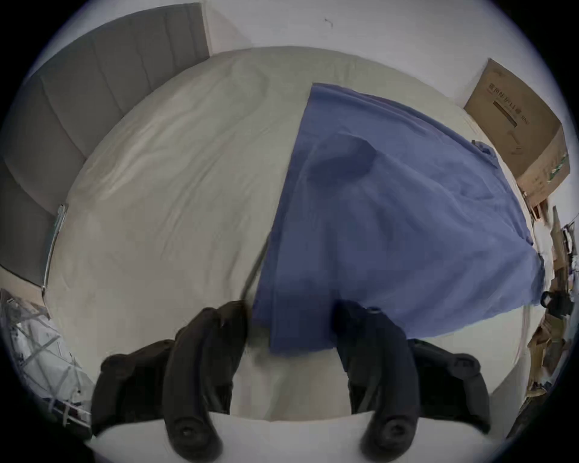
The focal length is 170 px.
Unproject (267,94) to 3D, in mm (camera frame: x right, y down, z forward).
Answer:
(-29, -181, 176)

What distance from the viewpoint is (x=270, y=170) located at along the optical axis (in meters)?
0.129

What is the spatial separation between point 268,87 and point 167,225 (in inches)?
8.83

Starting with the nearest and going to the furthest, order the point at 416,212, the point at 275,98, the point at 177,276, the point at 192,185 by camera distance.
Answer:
the point at 177,276, the point at 192,185, the point at 416,212, the point at 275,98

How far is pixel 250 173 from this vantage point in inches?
5.04

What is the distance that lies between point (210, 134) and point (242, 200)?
92mm

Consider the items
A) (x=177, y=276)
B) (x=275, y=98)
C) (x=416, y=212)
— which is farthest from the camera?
(x=275, y=98)

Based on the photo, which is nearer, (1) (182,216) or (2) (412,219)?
(1) (182,216)

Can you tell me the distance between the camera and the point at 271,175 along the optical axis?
5.03 inches

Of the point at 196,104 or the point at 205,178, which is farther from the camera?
the point at 196,104

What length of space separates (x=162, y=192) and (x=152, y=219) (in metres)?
0.027

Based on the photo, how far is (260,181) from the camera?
0.126 metres

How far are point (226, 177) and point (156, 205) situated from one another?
0.069 metres

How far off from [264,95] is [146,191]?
0.594ft

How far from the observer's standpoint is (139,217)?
11.4 centimetres

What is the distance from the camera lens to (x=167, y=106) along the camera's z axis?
7.44 inches

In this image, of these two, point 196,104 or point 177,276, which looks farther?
point 196,104

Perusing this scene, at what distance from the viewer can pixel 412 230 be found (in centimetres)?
14.1

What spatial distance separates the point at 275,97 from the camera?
0.172 m

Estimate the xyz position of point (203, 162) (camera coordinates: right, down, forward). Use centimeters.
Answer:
(-7.6, -6.2, 13.2)

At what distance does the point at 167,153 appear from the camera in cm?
14.1

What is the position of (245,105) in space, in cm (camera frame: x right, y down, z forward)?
(-5.3, -15.2, 16.5)

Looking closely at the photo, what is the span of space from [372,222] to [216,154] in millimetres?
154
